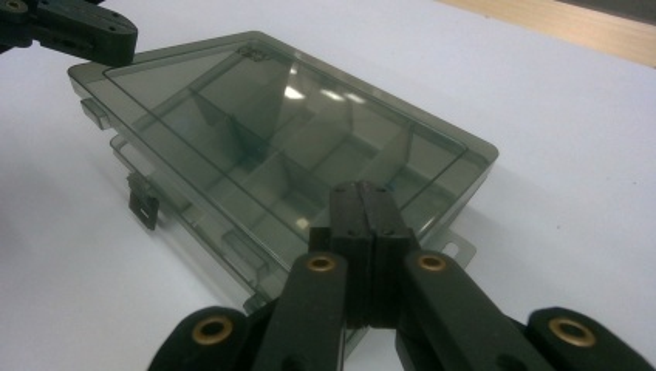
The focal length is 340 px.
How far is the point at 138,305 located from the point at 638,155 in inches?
13.08

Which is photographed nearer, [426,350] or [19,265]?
[426,350]

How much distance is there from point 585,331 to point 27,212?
321 mm

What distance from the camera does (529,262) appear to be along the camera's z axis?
0.628ft

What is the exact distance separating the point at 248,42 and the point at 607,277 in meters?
0.28

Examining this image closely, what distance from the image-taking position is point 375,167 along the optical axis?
0.656 ft

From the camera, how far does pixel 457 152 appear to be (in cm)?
18.9

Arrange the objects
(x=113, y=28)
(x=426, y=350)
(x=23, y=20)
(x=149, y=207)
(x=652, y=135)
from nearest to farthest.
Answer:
(x=426, y=350) → (x=23, y=20) → (x=113, y=28) → (x=149, y=207) → (x=652, y=135)

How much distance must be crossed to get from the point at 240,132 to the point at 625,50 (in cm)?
35.0

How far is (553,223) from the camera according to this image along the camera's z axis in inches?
7.97

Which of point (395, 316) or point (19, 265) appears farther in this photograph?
point (19, 265)

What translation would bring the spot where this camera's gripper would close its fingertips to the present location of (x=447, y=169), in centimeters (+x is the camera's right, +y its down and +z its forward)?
(5.6, -1.5, 6.9)

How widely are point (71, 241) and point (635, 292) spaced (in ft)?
1.12

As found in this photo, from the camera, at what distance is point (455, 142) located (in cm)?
18.9

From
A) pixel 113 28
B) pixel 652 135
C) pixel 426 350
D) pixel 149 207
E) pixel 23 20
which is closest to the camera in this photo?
pixel 426 350

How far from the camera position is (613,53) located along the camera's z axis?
0.30 meters

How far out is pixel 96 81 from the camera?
18.3cm

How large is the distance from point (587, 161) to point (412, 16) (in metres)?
0.20

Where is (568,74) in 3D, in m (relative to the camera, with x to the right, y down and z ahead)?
(0.193, -0.089, 0.267)

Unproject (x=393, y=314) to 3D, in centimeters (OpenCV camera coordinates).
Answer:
(1.5, 3.0, 7.9)

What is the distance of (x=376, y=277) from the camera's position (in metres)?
0.08

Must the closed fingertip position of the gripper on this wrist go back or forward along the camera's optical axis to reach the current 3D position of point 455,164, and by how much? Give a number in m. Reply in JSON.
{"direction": "forward", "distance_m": 0.069}

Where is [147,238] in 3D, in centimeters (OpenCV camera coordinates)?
(-11.9, 3.5, 22.3)

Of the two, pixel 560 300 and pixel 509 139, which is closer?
pixel 560 300

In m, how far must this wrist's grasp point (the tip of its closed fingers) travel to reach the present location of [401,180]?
0.10

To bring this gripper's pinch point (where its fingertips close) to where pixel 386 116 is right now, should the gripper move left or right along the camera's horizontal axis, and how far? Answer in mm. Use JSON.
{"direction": "right", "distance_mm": 28}

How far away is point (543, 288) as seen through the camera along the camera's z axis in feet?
0.60
